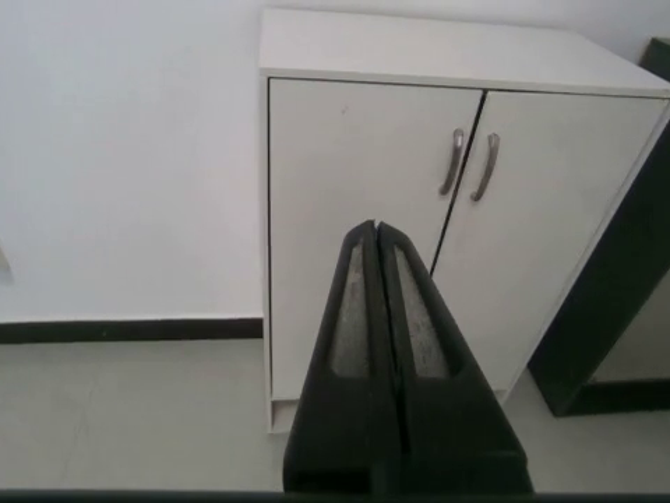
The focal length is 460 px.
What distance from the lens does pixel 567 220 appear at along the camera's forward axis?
1.979ft

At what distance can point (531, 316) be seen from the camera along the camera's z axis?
725 millimetres

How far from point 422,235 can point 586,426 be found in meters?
0.692

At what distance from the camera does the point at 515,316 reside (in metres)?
0.721

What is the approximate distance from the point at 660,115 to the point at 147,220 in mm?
778

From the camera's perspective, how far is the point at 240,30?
646 millimetres

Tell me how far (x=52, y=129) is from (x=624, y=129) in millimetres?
793

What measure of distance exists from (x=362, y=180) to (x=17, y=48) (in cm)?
52.2

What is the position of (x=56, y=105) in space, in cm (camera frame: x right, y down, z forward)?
(-41.6, -21.8, 68.4)

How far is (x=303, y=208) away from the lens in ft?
1.737

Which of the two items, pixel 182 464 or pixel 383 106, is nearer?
pixel 383 106

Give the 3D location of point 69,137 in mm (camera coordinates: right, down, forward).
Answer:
(-416, -178, 715)

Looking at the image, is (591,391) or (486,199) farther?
(591,391)

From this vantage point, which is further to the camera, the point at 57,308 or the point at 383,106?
the point at 57,308

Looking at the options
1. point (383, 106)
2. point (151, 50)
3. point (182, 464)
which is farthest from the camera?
point (182, 464)

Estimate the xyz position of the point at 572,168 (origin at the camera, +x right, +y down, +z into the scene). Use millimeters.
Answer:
(289, -101, 552)

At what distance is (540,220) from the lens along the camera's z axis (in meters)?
0.597

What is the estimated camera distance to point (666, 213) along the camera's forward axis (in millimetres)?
680

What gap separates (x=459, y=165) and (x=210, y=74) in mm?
395

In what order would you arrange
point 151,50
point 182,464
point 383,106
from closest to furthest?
point 383,106 < point 151,50 < point 182,464

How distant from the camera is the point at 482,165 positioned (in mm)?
532

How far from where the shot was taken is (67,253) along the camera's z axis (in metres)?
0.849

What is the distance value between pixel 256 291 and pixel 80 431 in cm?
41.8
